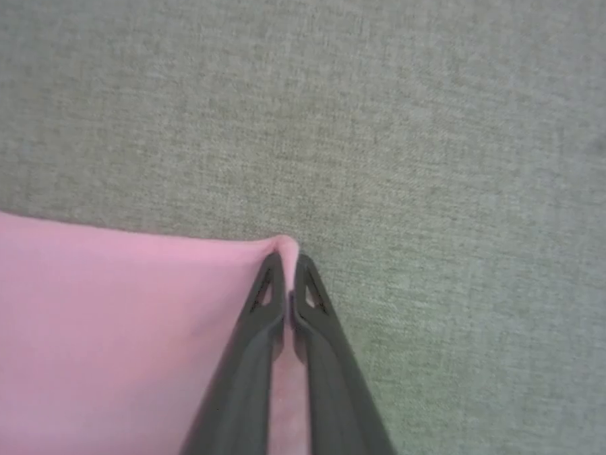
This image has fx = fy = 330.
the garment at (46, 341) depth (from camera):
8.8 cm
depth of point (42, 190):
9.0 cm
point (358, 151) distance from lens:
10.2 cm
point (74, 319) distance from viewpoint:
8.9 cm
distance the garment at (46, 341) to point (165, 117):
7.3 cm
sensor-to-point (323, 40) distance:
10.2 cm
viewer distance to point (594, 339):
11.1 cm
